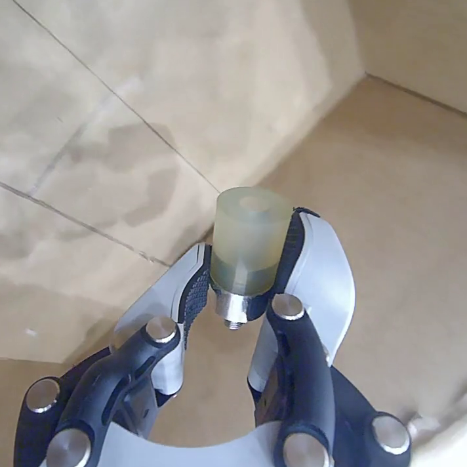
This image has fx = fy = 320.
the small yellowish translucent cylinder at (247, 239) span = 3.8 cm
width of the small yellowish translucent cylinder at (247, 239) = 2.3 cm
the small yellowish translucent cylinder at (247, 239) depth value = 9.9 cm
